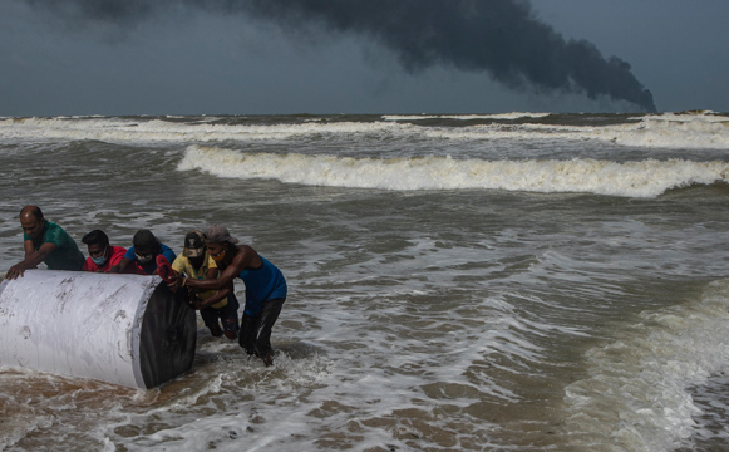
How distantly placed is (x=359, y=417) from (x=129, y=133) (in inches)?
1696

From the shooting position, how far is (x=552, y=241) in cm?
1183

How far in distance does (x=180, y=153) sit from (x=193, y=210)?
14766 millimetres

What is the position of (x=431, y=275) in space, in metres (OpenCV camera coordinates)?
(0.83, 0.63, 9.21)

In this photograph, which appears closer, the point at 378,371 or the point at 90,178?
the point at 378,371

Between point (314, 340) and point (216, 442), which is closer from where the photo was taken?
point (216, 442)

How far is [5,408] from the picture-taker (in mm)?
4757

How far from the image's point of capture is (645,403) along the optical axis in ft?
16.7

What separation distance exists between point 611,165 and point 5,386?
718 inches

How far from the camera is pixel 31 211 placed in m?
6.51

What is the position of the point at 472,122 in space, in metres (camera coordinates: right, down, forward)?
(9.31, -8.97, 63.61)

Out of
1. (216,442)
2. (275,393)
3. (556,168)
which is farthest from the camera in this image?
(556,168)

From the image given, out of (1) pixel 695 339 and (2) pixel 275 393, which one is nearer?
(2) pixel 275 393

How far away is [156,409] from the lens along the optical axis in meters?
4.87

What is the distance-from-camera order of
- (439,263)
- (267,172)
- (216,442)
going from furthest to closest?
(267,172), (439,263), (216,442)

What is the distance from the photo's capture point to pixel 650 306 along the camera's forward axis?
768 cm

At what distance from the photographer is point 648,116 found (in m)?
65.7

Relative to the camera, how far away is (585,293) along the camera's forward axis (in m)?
8.31

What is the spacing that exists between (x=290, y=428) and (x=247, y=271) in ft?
4.73

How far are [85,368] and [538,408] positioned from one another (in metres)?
3.17

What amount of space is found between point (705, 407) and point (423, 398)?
77.2 inches

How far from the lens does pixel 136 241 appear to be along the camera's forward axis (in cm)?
582

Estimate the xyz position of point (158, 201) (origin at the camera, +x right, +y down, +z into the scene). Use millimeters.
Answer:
(-4919, -585, 17143)
